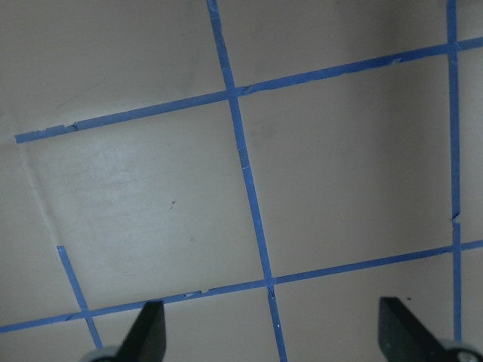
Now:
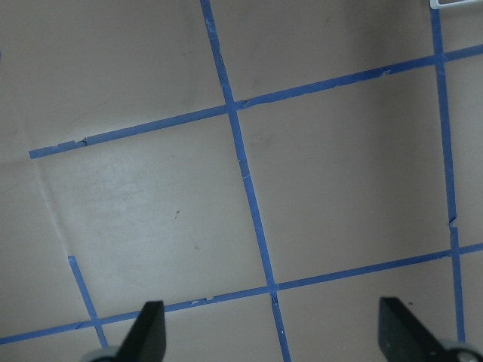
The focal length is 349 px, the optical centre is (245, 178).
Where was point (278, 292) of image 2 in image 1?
[275, 286]
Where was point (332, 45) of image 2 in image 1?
[341, 30]
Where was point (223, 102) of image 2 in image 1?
[224, 88]
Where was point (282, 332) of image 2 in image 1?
[278, 326]
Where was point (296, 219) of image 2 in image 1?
[296, 211]
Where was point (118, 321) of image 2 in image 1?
[110, 313]
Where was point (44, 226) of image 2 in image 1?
[32, 215]
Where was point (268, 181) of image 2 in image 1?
[268, 172]
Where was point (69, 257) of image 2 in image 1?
[59, 247]
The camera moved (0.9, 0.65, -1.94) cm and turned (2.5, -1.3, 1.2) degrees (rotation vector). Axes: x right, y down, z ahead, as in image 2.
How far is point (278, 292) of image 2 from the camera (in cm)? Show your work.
Match in image 1: (275, 286)
Lens distortion: small
Without the rotation = (275, 286) rotated by (-2.5, 1.3, -1.2) degrees = (286, 302)
Parallax in y = 302 - 292 = 10 px
Pixels from centre = 302 - 178 = 124 px
Depth = (focal length * move down - pixels from centre * move ahead) / parallax = (349 * 0.65 - 124 * (-1.94)) / 10 = (226.85 - (-240.56)) / 10 = 467.41 / 10 = 46.7 cm
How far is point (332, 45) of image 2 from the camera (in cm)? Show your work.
Match in image 1: (341, 30)
Lens distortion: small
Without the rotation = (341, 30) rotated by (-2.5, 1.3, -1.2) degrees = (345, 45)
Parallax in x = 345 - 332 = 13 px
Pixels from centre = 345 - 245 = 100 px
Depth = (focal length * move right - pixels from centre * move ahead) / parallax = (349 * 0.9 - 100 * (-1.94)) / 13 = (314.1 - (-194)) / 13 = 508.1 / 13 = 39.1 cm
